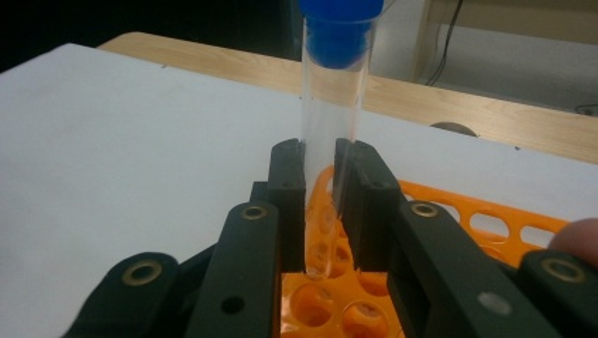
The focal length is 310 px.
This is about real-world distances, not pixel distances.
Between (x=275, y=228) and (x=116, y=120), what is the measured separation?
314mm

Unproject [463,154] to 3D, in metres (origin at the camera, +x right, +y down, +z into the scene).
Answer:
(0.137, -0.013, 0.252)

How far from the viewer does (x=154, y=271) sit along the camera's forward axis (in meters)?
0.060

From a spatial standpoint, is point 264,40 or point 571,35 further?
point 264,40

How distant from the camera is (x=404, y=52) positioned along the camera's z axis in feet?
5.916

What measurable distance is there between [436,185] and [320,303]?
0.477 feet

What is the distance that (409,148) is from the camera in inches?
10.24

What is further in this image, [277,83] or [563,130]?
[277,83]

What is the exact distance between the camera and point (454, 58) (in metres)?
1.609

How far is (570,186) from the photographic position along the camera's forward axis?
0.734 feet

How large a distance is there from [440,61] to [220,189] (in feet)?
4.634

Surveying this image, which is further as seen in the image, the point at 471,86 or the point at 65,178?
the point at 471,86

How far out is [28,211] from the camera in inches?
9.39

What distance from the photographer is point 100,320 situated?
1.92 inches

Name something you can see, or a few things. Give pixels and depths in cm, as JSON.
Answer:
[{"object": "blue-capped tube", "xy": [332, 106], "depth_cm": 7.2}]

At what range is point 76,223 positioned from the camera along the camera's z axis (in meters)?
0.228

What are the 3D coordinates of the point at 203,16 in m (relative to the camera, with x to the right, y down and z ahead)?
(-0.375, -0.613, 1.212)

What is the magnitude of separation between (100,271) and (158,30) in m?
1.154
